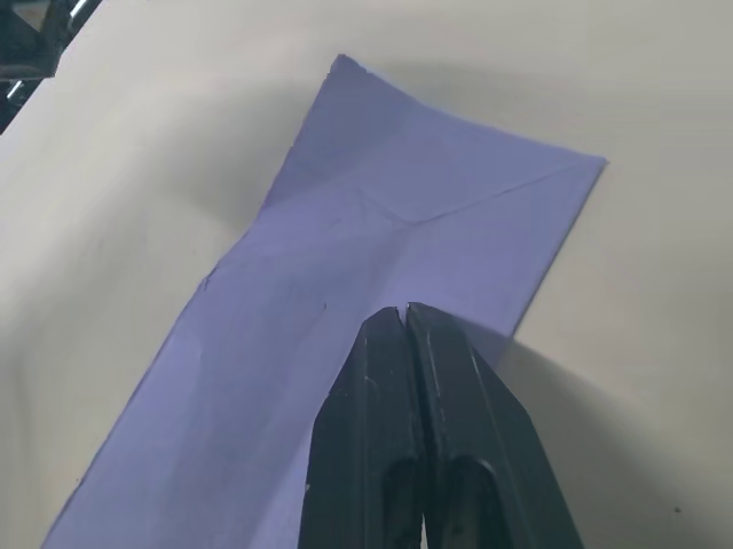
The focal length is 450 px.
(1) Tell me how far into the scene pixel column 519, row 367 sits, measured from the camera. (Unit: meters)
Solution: Maybe 0.090 meters.
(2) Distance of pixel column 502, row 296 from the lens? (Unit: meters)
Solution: 0.099 meters from the camera.
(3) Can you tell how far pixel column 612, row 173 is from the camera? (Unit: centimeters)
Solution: Estimated at 9.7 centimeters.
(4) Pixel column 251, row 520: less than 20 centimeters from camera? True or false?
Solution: True
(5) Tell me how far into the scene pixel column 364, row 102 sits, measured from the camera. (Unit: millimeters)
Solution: It's 143 millimeters away.
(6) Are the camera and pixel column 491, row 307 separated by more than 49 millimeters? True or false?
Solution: True
